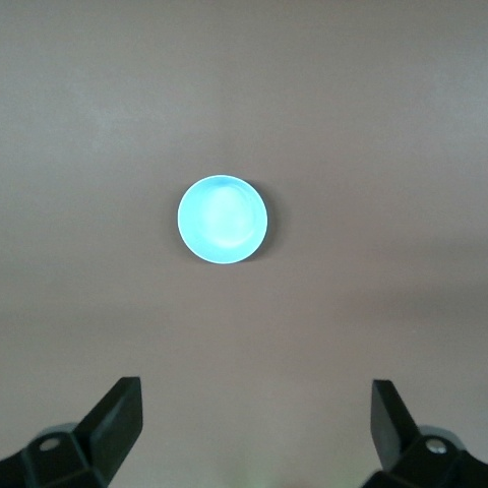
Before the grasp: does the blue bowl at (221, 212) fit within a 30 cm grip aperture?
Yep
